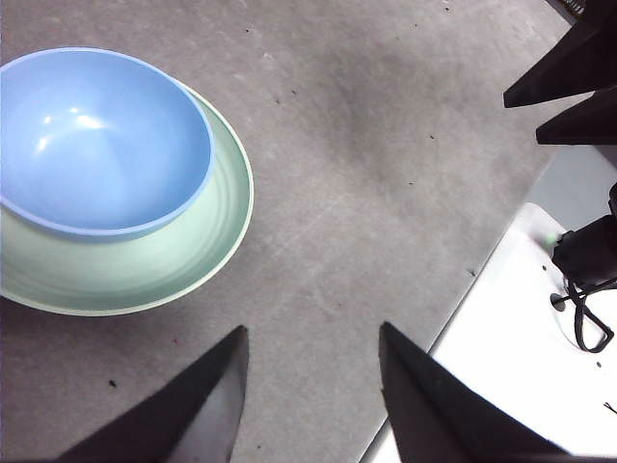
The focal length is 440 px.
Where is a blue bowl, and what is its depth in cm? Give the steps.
Pixel: (97, 140)
Opposite edges: (107, 50), (107, 240)
Apparent size = 240 - 50 = 190 px
Physical size ≈ 11.9 cm
Distance = focal length · physical size / apparent size = 440 · 11.9 / 190 = 27.6 cm
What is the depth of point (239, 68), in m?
0.42
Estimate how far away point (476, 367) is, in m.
0.38
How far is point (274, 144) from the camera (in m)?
0.40
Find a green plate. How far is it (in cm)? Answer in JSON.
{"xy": [207, 241], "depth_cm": 30.0}
